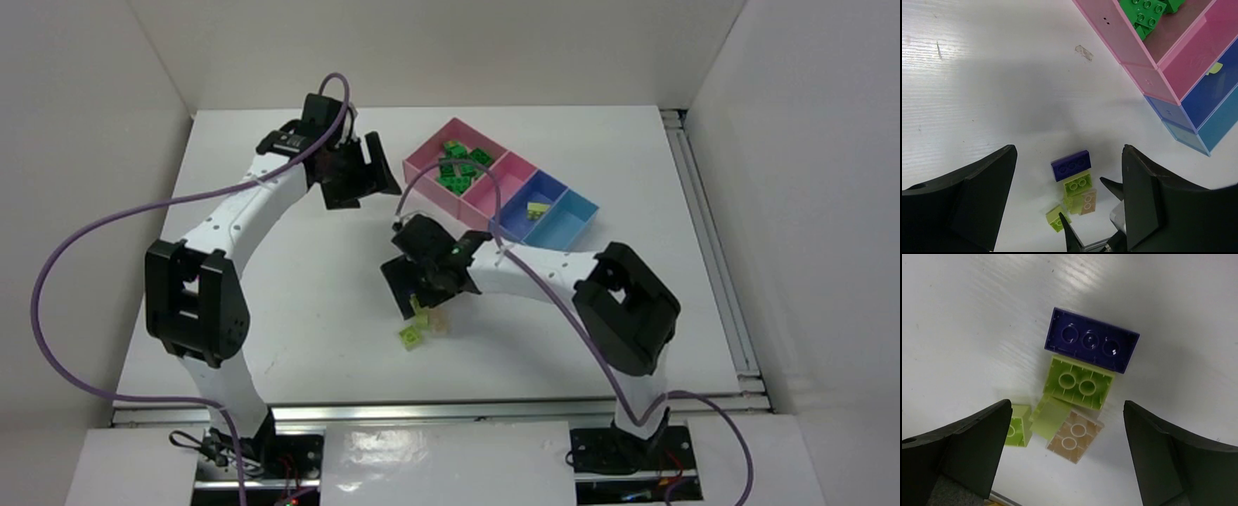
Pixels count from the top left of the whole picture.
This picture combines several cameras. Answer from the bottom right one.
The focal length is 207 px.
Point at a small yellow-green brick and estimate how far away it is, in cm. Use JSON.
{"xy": [1017, 430], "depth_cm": 17.9}
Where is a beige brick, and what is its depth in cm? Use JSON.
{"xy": [1076, 438], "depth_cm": 17.1}
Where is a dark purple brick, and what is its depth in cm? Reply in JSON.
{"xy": [1091, 341], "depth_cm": 15.2}
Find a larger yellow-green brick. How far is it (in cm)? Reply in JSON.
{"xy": [1078, 384], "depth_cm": 15.8}
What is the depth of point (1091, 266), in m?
0.143
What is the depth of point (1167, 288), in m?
0.142
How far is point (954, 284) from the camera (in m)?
0.158
